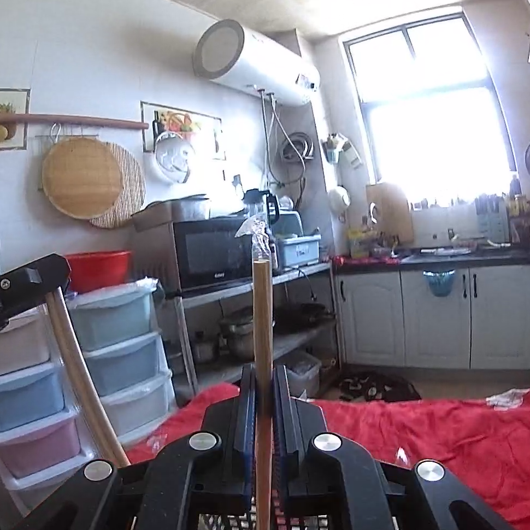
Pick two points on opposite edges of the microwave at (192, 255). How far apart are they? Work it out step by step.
Physical span ≈ 26.8 cm
Opposite edges: (189, 221), (196, 292)
Span in the image = √((196 - 189)² + (292 - 221)²) = 71 px
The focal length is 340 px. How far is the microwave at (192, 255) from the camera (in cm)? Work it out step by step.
Depth = focal length · physical span / span in the image = 340 · 26.8 / 71 = 128.3 cm
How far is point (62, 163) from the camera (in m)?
1.101
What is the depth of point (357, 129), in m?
2.317
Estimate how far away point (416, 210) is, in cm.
220.2
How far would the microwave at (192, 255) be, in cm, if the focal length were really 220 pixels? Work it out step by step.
Depth = focal length · physical span / span in the image = 220 · 26.8 / 71 = 83.0 cm
